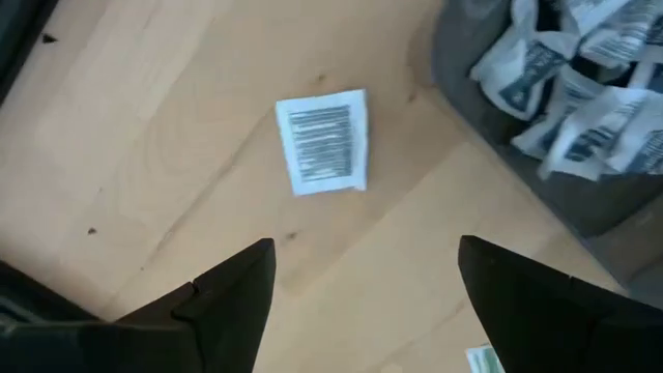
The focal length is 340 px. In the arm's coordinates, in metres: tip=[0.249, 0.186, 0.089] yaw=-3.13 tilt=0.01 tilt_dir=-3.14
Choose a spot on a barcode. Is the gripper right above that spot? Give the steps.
Barcode: pixel (323, 142)
Spot straight below the gripper: (350, 169)
Error right in the picture ≈ -0.015 m
Error up in the picture ≈ 0.016 m
Picture right, in the arm's axes = (cos(yaw), sin(yaw)) = (cos(-3.13), sin(-3.13)) = (-1.000, -0.012)
Picture up, in the arm's axes = (-sin(yaw), cos(yaw)) = (0.012, -1.000)
Move = error right · picture right + error up · picture up = -0.015 · (-1.000, -0.012) + 0.016 · (0.012, -1.000) = (0.015, -0.016) m
New position = tip + move = (0.249, 0.186) + (0.015, -0.016) = (0.264, 0.170) m
Length of the move = √(0.015² + (-0.016)²) = 0.022 m
Lined up (within 0.02 m)? 0.022 ≥ 0.02, so no
